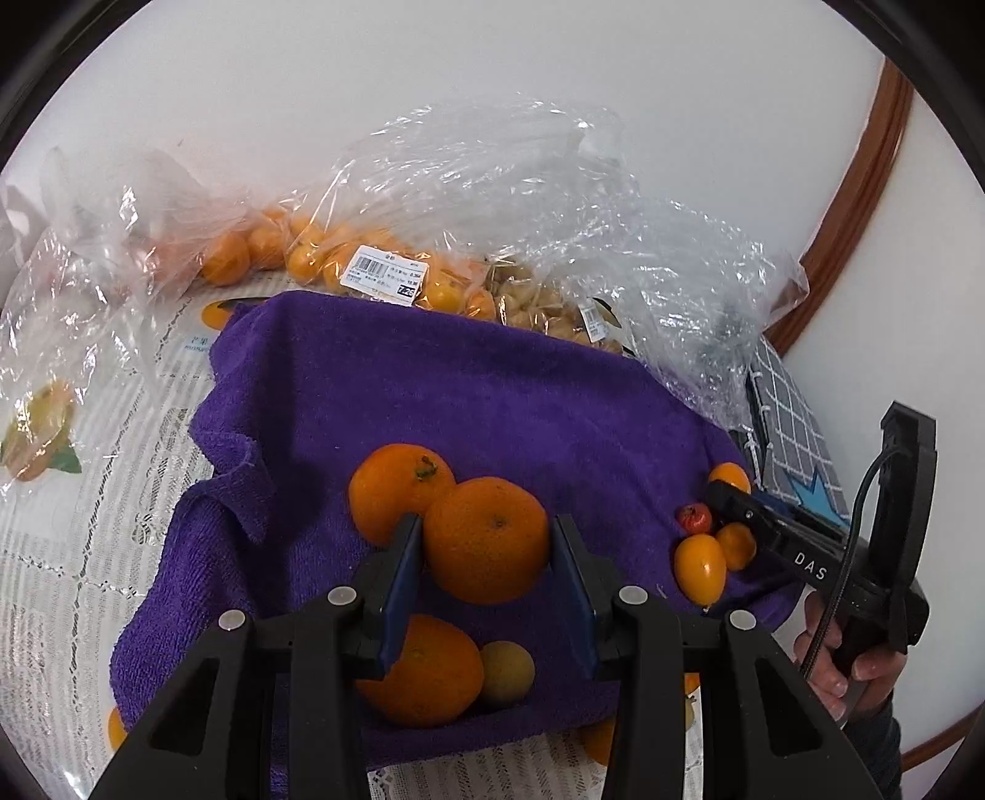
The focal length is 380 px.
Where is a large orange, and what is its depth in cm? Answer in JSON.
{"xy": [486, 538], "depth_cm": 10.5}
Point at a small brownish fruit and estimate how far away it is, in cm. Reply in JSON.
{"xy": [506, 671], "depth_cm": 10.8}
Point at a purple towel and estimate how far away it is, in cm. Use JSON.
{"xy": [431, 394], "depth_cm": 21.5}
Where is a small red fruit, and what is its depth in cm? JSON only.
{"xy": [695, 518], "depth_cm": 20.5}
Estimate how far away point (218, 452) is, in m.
0.103
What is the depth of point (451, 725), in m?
0.084
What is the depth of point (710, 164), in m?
0.320
